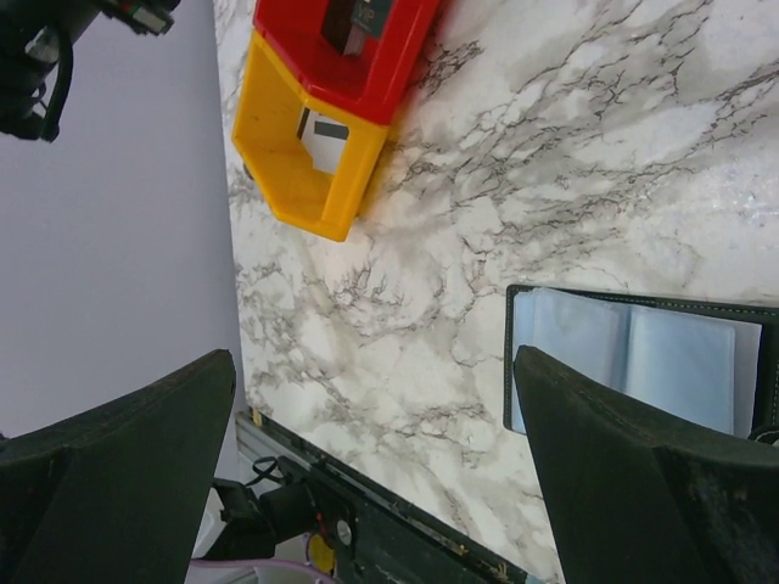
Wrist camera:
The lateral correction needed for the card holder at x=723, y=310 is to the right.
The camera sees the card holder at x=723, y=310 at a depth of 22.8 cm.
